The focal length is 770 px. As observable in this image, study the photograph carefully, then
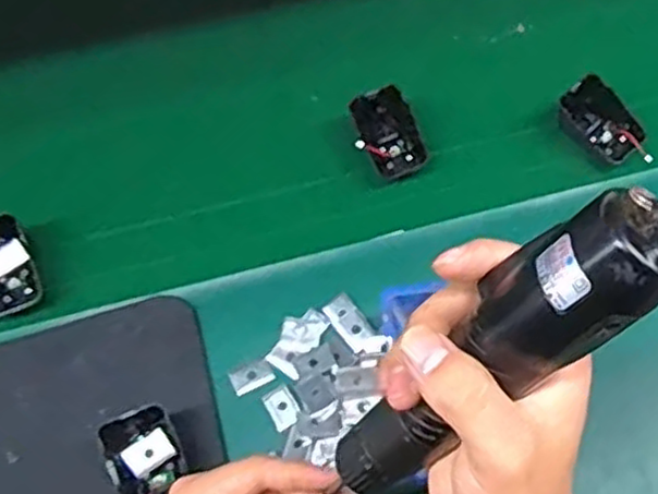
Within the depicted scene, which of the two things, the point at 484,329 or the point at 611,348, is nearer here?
the point at 484,329

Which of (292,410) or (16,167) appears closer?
(292,410)

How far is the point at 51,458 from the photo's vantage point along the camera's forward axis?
55.8cm

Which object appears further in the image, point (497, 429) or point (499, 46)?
point (499, 46)

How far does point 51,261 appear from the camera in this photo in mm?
632

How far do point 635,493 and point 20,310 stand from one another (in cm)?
45.4

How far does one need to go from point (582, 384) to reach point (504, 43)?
0.444 m

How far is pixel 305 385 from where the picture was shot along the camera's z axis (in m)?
0.543

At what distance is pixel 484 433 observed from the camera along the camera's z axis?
10.36 inches

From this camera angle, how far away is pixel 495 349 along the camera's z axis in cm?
26.5

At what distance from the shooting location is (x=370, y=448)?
342 mm

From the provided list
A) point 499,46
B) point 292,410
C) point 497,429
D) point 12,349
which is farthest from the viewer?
point 499,46

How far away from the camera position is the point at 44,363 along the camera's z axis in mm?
587

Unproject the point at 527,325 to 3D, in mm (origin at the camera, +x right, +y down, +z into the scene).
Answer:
(68, 27, 255)

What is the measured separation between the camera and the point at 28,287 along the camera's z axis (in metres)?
0.617

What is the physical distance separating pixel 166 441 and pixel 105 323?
111 mm

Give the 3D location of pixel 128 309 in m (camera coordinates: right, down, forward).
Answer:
(-0.141, 0.045, 0.595)

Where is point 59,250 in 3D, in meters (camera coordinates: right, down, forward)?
(-0.201, 0.003, 0.639)

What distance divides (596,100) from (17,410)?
0.477 meters

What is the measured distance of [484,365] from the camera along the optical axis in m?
0.268

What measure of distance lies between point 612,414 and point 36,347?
40.8 centimetres

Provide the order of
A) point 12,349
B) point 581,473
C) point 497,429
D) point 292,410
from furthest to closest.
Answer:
point 12,349
point 292,410
point 581,473
point 497,429

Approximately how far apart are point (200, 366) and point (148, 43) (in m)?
0.314
